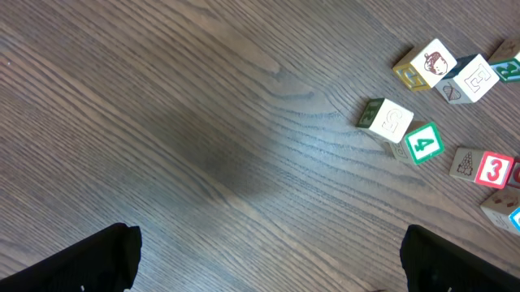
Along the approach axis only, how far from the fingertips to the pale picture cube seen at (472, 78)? 15.8 centimeters
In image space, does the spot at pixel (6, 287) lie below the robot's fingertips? yes
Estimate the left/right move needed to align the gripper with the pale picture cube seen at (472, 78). right: 18.3 centimeters
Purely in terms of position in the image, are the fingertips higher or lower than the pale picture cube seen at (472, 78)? lower
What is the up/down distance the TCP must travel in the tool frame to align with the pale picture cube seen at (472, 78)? up: 2.6 centimeters
